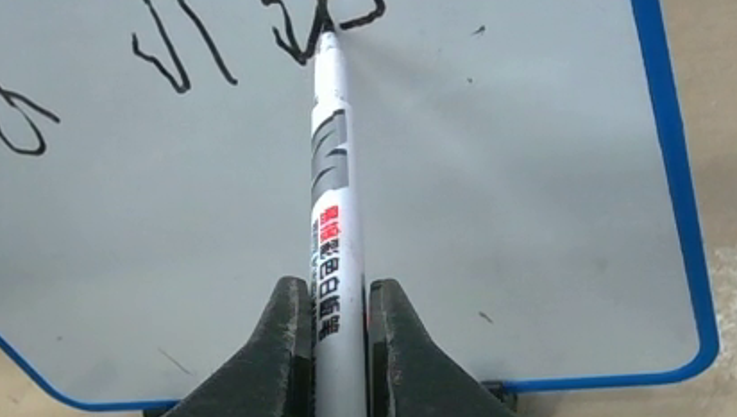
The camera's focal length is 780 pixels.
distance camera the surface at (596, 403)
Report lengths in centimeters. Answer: 29.6 centimeters.
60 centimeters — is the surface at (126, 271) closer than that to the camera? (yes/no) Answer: yes
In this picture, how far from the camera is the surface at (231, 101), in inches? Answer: Around 8.9 inches.
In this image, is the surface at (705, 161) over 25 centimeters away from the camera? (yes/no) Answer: yes
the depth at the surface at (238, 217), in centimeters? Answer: Roughly 25.8 centimeters.
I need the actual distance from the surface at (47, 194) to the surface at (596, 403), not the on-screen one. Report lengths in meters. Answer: 0.216 meters
